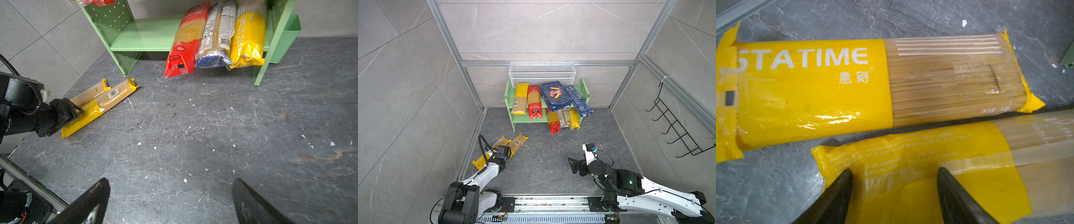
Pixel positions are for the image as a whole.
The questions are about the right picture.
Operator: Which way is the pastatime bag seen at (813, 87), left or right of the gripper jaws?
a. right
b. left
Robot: b.
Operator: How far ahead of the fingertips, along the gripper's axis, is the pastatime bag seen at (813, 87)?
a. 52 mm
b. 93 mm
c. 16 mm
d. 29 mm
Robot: d.
